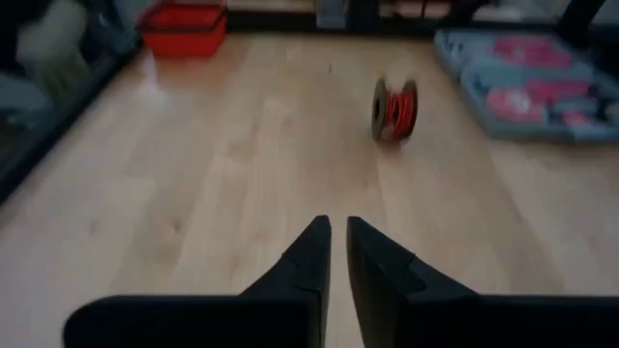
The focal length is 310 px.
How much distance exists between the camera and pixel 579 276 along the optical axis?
0.251 m

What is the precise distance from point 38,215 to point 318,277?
328mm

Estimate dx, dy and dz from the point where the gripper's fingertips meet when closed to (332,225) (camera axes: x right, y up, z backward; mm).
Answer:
(8, -25, -170)

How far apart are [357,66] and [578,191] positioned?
0.321 metres

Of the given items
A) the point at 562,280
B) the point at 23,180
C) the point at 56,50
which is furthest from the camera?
the point at 56,50

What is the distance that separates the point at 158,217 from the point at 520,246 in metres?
0.321

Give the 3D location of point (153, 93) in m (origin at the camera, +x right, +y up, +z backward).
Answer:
(-0.213, 0.112, -0.419)

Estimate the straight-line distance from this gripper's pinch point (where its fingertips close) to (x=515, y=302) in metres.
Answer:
0.075

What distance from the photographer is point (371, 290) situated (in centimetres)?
7.7

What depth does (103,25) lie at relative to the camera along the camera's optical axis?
46.1cm

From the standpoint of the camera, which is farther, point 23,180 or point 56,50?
point 56,50

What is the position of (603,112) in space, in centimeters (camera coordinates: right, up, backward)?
(35.8, 7.9, -38.0)

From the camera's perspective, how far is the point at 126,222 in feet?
0.905

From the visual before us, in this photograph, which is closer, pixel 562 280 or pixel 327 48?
pixel 562 280

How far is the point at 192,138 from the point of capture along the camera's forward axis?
357mm

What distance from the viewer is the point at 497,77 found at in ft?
1.392

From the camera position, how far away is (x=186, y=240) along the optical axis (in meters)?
0.266

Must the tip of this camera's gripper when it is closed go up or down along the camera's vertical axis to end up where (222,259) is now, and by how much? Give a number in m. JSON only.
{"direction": "down", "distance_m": 0.048}

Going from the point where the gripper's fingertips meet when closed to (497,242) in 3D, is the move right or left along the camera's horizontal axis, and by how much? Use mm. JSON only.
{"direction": "right", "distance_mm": 153}

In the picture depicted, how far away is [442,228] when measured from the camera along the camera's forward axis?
281 millimetres

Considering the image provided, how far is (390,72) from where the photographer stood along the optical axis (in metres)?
0.472

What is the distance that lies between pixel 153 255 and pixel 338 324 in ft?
0.519

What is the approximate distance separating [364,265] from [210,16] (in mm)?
553

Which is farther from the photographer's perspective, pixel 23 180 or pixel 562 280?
pixel 23 180

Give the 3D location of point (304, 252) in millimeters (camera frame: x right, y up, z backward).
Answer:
(-2, -18, -76)

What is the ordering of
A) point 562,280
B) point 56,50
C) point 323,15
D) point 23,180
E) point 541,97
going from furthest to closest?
point 56,50
point 323,15
point 541,97
point 23,180
point 562,280

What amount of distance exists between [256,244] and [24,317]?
0.168 m
